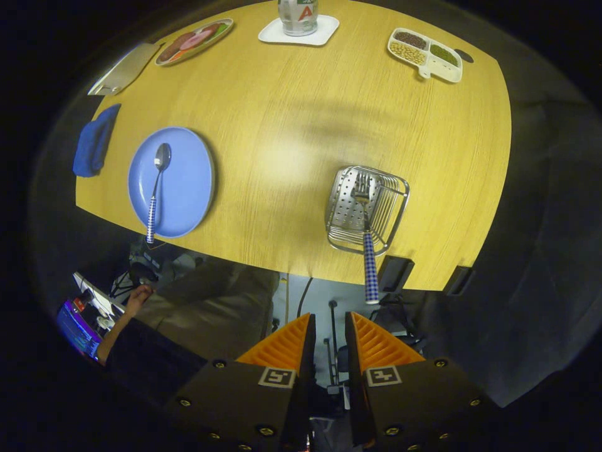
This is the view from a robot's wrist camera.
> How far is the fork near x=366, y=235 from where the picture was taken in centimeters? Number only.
21.4
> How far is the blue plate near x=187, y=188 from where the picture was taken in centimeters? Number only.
31.0
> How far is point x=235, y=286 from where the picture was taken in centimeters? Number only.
51.4
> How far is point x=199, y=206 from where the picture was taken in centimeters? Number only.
30.8
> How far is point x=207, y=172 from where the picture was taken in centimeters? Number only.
29.2
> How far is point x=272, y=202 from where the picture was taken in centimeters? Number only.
30.8
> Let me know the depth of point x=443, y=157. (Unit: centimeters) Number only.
25.4
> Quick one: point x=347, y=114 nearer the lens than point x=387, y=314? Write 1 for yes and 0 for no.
1
